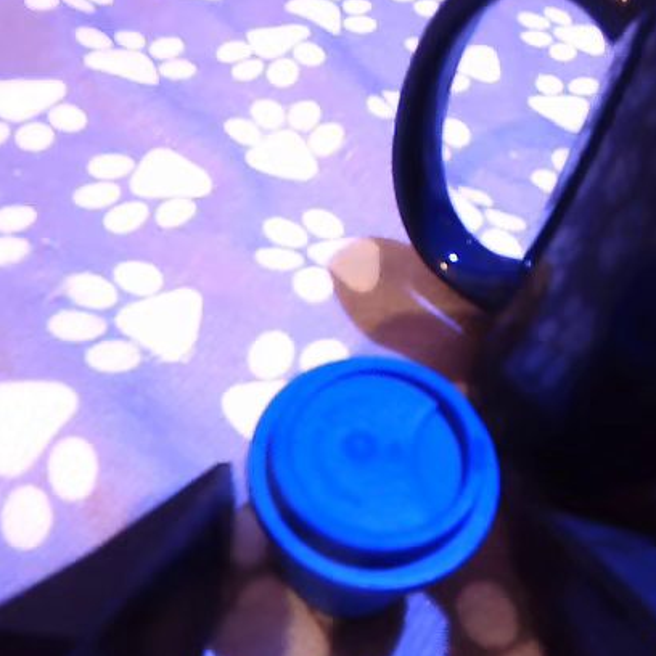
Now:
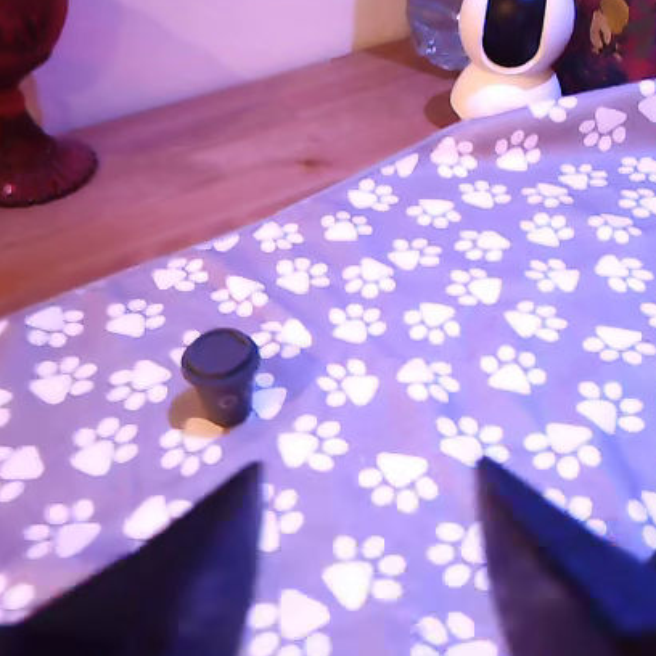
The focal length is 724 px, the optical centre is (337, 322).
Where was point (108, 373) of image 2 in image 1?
out of view
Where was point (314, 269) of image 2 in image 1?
out of view
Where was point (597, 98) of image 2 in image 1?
out of view
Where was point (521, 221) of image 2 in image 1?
out of view
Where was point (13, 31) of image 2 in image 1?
out of view
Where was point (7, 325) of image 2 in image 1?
out of view
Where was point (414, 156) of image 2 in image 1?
out of view
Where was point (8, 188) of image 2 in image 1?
out of view
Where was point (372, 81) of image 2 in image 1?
out of view
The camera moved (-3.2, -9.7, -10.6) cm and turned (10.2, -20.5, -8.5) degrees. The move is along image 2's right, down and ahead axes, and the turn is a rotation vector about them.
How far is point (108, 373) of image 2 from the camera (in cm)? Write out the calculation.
In image 1: out of view, so can't triangulate
Estimated depth ≈ 38.0 cm
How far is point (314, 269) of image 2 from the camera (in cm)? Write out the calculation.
In image 1: out of view, so can't triangulate
Estimated depth ≈ 43.8 cm
